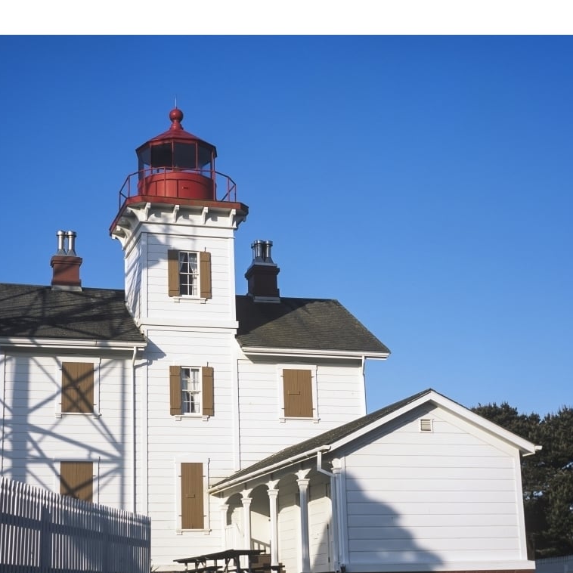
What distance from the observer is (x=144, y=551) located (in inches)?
811

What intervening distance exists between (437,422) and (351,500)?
2357mm

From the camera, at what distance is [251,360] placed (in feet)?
86.6

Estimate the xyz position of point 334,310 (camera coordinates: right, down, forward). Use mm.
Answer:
(1313, 653, 29334)

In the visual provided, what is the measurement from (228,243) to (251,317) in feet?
7.10

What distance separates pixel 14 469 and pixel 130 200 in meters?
7.32

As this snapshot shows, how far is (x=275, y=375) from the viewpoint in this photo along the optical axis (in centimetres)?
2650

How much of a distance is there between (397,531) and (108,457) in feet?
25.1

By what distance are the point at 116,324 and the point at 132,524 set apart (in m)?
7.16

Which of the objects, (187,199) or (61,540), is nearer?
(61,540)

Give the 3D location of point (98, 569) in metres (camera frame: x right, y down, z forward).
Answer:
(-3.14, 4.73, 17.64)

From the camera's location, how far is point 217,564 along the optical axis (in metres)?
23.3

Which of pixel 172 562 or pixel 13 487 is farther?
pixel 172 562

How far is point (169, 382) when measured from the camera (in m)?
25.6

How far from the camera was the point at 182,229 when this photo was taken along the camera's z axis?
2705 centimetres

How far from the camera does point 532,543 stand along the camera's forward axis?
131 ft

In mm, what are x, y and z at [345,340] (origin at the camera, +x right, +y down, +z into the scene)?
(1512, 1378, 27299)

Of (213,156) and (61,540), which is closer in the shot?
(61,540)

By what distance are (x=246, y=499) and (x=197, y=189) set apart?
8.58 m

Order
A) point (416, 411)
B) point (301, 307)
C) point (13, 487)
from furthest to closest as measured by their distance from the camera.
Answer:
point (301, 307), point (416, 411), point (13, 487)

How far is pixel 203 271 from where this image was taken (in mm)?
26894

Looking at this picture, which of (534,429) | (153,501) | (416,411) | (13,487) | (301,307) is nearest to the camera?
(13,487)

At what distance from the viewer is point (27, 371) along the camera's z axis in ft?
79.8
